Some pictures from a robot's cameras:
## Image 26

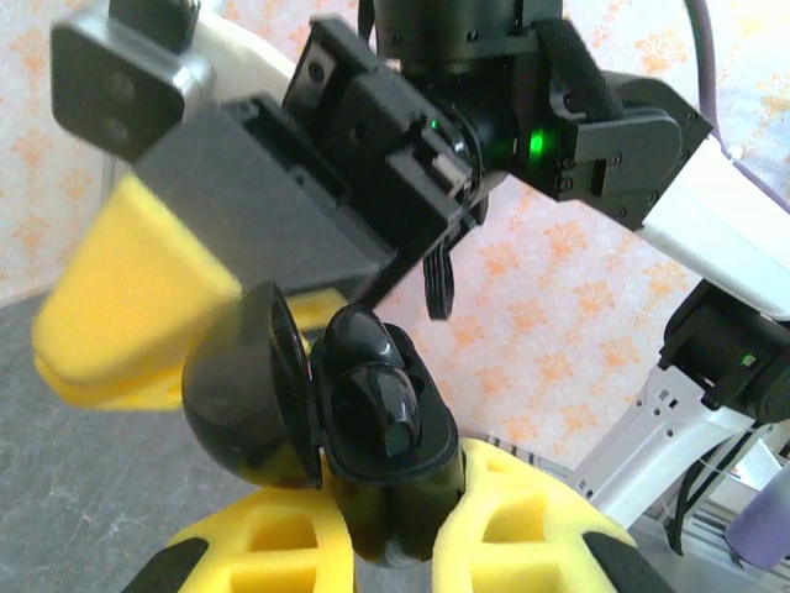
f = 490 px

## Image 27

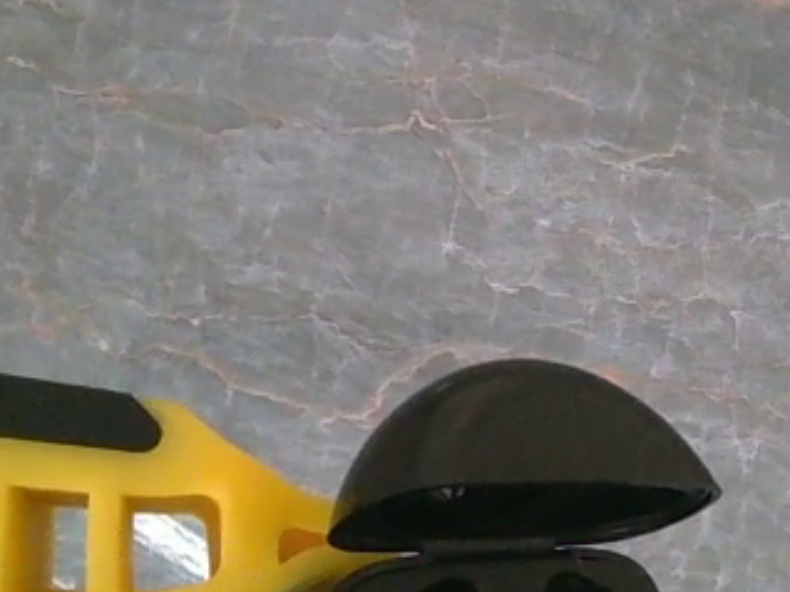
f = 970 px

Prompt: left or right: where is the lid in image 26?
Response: left

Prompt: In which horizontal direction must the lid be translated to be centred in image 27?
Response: left

